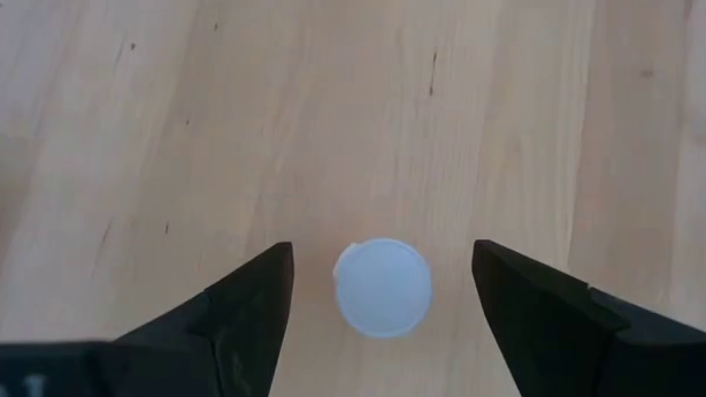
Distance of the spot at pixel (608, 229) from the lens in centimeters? 16.7 cm
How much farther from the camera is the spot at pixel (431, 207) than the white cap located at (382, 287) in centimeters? 6.4 cm
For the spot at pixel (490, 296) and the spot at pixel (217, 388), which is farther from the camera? The spot at pixel (490, 296)
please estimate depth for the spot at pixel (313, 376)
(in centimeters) 15.4 cm
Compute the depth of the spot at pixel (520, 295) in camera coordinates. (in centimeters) 8.3 cm
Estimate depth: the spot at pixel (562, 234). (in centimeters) 16.6 cm
